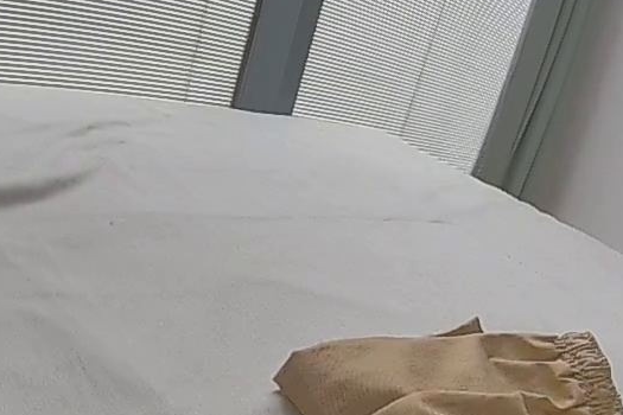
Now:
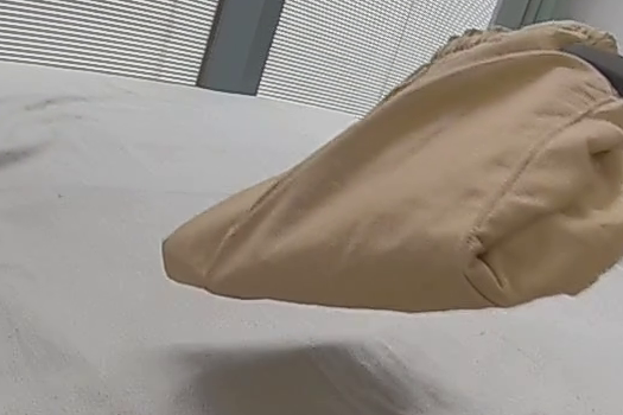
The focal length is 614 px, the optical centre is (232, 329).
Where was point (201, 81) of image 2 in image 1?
[235, 101]
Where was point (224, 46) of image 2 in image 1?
[258, 66]
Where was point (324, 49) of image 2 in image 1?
[358, 66]
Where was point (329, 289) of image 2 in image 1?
moved
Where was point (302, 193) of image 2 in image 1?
moved
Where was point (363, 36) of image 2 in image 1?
[396, 52]
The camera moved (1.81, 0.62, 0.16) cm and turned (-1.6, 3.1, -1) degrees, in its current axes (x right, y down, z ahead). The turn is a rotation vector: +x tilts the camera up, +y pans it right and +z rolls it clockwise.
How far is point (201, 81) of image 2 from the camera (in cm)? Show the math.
Same point in image 1: (235, 101)
Lens distortion: too large to triangulate
Depth ≈ 151.7 cm
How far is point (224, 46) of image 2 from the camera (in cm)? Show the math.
Same point in image 1: (258, 66)
Lens distortion: too large to triangulate
Depth ≈ 145.4 cm
